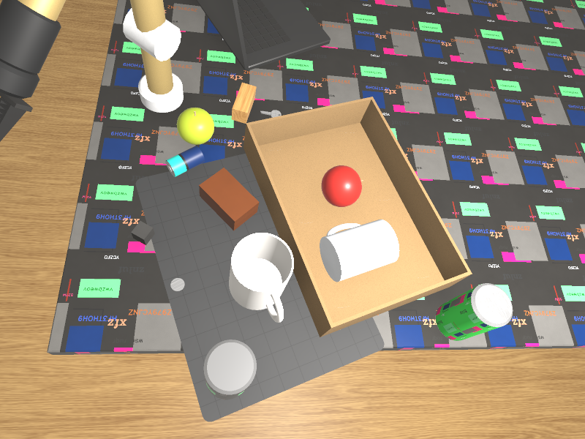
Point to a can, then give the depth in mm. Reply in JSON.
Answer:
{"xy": [474, 312], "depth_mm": 625}

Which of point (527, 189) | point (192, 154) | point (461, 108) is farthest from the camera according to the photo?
point (461, 108)

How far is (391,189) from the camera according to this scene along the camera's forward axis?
0.83 meters

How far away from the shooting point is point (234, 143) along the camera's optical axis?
823mm

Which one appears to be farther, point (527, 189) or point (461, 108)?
point (461, 108)

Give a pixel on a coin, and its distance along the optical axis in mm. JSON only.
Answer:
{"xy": [177, 284], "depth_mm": 686}

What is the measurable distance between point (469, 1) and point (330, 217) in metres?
0.79

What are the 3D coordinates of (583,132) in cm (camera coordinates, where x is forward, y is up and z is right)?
(99.8, 20.4, 67.9)

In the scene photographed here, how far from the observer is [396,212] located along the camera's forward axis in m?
0.81

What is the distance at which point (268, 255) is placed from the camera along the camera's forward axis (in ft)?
2.32

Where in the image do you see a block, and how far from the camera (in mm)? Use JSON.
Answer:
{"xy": [228, 198], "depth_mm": 726}

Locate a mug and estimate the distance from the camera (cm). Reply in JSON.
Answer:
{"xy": [261, 272], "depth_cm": 71.6}

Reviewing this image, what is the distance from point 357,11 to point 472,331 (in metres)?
0.79

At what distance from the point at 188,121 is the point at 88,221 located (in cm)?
23.9

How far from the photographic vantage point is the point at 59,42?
203.0cm

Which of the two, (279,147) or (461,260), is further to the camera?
(279,147)

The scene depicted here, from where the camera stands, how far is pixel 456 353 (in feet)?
5.57

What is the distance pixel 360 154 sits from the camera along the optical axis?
857mm

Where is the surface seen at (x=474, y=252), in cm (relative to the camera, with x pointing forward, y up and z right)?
(80.8, -6.2, 34.3)

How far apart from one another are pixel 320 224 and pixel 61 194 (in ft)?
4.44

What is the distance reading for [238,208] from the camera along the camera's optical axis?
72.1 centimetres
